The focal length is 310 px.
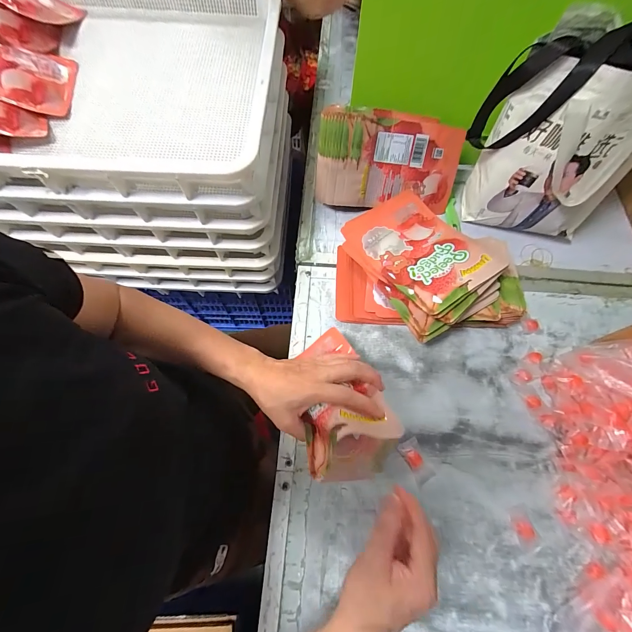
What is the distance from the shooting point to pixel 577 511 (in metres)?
0.427

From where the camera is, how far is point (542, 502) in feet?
1.432

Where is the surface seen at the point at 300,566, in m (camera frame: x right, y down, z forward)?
(-0.021, 0.332, 0.405)

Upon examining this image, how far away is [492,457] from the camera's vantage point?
18.23 inches

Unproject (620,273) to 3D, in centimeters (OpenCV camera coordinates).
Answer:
(59.4, -8.2, 59.7)

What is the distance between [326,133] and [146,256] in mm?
447

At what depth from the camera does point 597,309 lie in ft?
1.864

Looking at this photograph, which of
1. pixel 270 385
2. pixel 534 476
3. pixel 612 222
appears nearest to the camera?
pixel 270 385

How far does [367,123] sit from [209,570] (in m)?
0.759

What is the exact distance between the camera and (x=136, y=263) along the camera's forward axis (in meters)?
0.660

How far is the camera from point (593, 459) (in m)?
0.448

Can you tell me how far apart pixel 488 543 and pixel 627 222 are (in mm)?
676

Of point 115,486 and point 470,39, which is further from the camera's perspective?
point 470,39

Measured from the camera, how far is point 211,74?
58.1 cm

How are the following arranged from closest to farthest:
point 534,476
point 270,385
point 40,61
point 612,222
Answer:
point 270,385, point 534,476, point 40,61, point 612,222

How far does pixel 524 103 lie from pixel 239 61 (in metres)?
0.500

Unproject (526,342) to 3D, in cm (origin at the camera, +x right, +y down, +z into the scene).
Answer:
(36.8, 4.7, 53.6)

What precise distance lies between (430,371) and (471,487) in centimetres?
17.4

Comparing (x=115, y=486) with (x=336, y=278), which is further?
(x=336, y=278)

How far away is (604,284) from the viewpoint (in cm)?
58.9

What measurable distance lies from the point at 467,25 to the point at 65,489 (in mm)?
1081

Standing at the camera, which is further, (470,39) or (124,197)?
(470,39)

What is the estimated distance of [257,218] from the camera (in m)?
0.546
